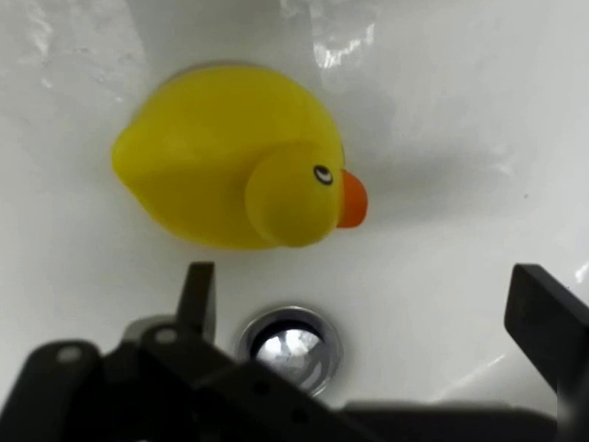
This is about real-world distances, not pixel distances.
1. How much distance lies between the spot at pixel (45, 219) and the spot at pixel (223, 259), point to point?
Estimated: 6.9 cm.
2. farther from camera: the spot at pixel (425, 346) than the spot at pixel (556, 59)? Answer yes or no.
Yes
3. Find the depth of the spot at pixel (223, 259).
It's roughly 21.6 cm from the lens.
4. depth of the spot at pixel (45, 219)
It's roughly 19.5 cm from the lens.
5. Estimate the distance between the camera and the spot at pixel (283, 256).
It's 22.2 cm away.
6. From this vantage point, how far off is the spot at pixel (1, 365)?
It's about 20.9 cm away.
